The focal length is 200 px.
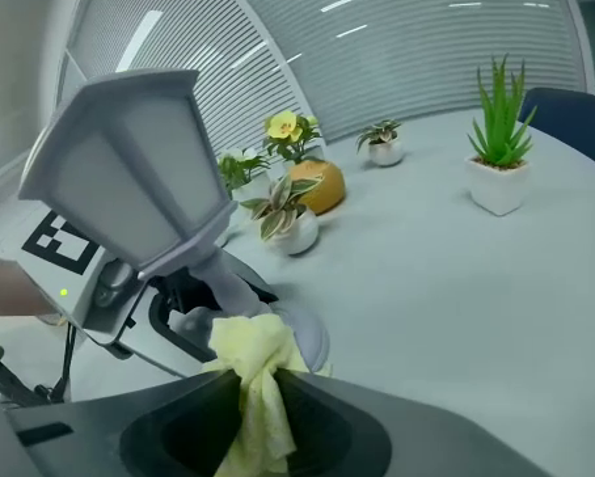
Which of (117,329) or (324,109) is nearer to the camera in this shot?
(117,329)

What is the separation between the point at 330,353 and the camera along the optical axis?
0.123 meters

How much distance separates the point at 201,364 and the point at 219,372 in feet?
0.115

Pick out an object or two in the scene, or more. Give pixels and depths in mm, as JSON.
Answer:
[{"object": "lamp", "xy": [131, 165], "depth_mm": 42}, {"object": "yellow cloth", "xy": [256, 385], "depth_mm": 84}]

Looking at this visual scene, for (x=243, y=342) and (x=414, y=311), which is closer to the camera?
(x=243, y=342)

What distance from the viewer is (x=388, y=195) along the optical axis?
0.873 feet

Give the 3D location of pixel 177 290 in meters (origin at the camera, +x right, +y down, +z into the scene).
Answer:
(-0.102, 0.043, 0.144)

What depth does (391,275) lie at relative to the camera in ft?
0.529

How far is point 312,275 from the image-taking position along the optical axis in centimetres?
19.7

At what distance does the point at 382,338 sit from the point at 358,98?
0.794 meters

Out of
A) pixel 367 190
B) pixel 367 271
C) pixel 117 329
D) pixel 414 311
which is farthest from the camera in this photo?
pixel 367 190

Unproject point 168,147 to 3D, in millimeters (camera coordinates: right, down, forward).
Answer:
(-39, -31, 53)

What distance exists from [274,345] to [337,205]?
0.790ft

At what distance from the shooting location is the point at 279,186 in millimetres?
206

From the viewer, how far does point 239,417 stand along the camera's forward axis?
80mm

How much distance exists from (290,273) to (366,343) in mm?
112

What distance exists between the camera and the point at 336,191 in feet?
0.939

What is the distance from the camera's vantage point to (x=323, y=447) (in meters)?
0.056
